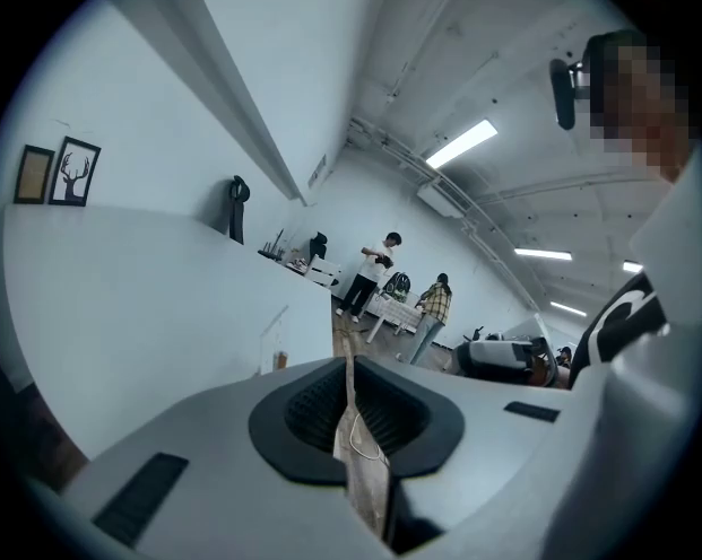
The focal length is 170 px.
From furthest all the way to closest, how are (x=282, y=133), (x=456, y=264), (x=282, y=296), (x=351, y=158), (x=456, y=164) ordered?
(x=456, y=264) → (x=351, y=158) → (x=456, y=164) → (x=282, y=133) → (x=282, y=296)

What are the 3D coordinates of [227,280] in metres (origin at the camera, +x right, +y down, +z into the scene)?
(-0.382, 0.002, 0.464)

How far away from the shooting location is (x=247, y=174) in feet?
3.508

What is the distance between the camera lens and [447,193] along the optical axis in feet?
8.243

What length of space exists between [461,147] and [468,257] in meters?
2.781

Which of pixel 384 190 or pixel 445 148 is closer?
pixel 445 148

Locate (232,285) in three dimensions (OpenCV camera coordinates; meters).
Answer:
(-0.359, 0.016, 0.458)

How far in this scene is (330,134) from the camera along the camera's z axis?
177.4 centimetres

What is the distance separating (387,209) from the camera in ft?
10.201

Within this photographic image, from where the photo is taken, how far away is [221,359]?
0.224 metres

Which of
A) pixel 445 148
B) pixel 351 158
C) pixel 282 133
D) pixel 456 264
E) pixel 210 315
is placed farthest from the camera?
pixel 456 264

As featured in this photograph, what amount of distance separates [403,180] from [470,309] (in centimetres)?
352.6

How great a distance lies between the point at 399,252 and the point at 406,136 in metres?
2.072

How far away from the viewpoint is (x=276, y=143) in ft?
3.190

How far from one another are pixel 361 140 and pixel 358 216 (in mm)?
1366

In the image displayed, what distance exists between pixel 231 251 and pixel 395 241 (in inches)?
88.58

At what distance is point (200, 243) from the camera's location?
565 mm

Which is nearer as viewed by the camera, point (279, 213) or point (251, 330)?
point (251, 330)

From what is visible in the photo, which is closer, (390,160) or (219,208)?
(219,208)

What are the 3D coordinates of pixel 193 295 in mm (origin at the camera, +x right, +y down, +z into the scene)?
(-362, 36, 312)

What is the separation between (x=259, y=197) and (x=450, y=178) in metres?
3.227

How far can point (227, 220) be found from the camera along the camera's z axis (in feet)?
3.807

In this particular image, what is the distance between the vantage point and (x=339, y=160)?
9.239 feet
